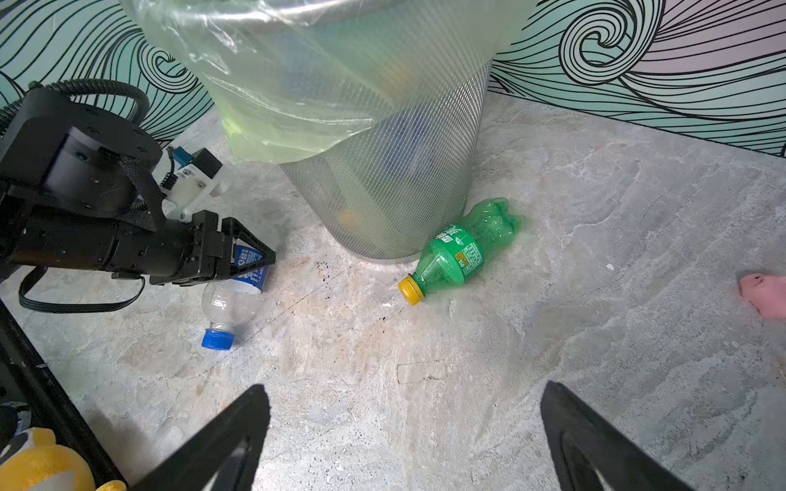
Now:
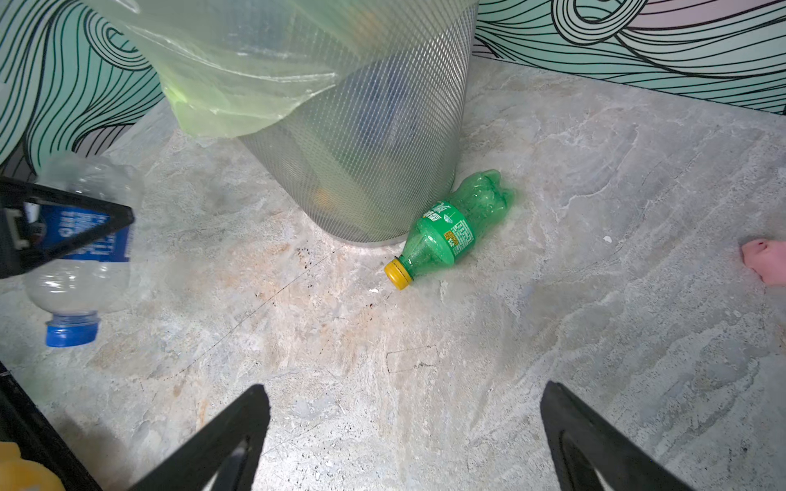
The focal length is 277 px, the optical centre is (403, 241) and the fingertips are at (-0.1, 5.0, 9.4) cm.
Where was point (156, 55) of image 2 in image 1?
[223, 97]
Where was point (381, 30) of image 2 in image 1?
[412, 86]
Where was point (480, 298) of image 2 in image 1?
[487, 317]
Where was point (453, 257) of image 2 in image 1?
[463, 277]
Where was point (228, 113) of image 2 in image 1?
[277, 144]
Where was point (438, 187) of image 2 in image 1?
[450, 211]
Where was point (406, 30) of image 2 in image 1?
[432, 86]
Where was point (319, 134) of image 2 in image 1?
[352, 164]
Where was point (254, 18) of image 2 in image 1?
[314, 77]
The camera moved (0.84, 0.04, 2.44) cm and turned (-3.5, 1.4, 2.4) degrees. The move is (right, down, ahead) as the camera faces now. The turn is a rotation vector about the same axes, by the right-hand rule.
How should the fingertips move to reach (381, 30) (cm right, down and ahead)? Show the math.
In image 1: (412, 86)
Lens distortion: small
With the camera's turn undone = (412, 86) rotated by (3.5, -1.4, -2.4) degrees = (398, 63)
Shift in y = 63 - 30 = 33 px
Pixels from centre = 63 - 241 = -178 px
Depth = (focal length × move down - pixels from centre × move ahead) / shift = (277 × 0.04 - (-178) × 2.44) / 33 = (11.08 - (-434.32)) / 33 = 445.4 / 33 = 13.5 cm
Right of the camera ≈ -1.1 cm
Down from the camera ≈ -9.6 cm
Offset = (right, down, depth) - fingertips = (-1.1, -9.6, 13.5) - (-0.1, 5.0, 9.4) = (-1.0, -14.6, 4.1) cm
Between the fingers? no
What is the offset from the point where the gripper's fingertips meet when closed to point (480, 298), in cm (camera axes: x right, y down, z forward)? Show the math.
In image 1: (487, 317)
Lens distortion: small
With the camera's turn undone = (487, 317) rotated by (3.5, -1.4, -2.4) degrees = (481, 295)
Shift in y = 295 - 298 = -3 px, too small to triangulate
Depth ≈ 30.4 cm
Right of the camera ≈ 8.4 cm
Down from the camera ≈ 5.9 cm
Offset = (right, down, depth) - fingertips = (8.4, 5.9, 30.4) - (-0.1, 5.0, 9.4) = (8.5, 0.9, 21.0) cm
Between the fingers? no
